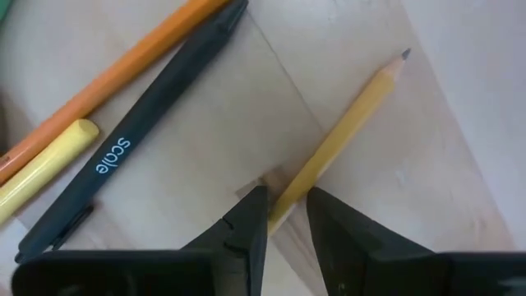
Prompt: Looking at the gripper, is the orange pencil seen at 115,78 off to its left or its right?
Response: left

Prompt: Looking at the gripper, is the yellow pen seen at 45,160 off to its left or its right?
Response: left

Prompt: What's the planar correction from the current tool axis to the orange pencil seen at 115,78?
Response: left by 6.6 cm / up by 4.6 cm

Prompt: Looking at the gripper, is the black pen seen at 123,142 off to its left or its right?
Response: left

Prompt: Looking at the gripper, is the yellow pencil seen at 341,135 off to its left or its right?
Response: right

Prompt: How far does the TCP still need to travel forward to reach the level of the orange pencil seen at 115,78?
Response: 0.6 cm

